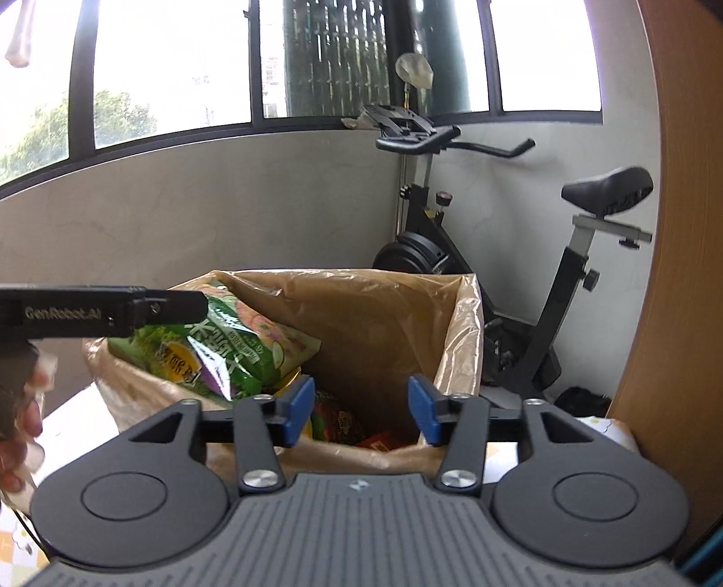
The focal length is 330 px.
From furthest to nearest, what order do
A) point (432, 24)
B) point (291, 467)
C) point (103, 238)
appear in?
point (432, 24), point (103, 238), point (291, 467)

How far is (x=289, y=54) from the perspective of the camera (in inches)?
47.49

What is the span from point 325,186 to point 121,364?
1.215 meters

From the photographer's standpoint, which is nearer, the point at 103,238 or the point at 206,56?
the point at 103,238

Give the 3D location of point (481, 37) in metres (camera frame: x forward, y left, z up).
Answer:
(1.050, -0.513, 1.114)

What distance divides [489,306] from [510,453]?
2.089 feet

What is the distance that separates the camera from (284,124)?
121.4 centimetres

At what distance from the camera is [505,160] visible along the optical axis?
102.6 cm

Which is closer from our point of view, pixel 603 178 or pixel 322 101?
pixel 603 178

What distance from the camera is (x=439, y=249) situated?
106.0 centimetres

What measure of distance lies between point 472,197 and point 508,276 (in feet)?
1.075

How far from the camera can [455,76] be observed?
48.95 inches

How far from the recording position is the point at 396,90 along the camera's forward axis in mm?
1418

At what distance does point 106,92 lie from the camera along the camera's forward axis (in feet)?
2.701

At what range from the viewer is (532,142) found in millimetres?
852

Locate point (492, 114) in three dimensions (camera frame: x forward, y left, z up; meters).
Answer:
(1.133, -0.529, 0.742)

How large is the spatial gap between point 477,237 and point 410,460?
1.252m

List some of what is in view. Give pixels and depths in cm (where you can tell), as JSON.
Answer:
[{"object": "black exercise bike", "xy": [555, 301], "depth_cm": 74.4}, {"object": "floral tablecloth", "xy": [601, 425]}, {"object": "big green snack bag", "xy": [235, 343], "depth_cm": 26.8}, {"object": "open cardboard box", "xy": [457, 325], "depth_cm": 19.9}, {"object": "wooden panel", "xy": [678, 271]}]
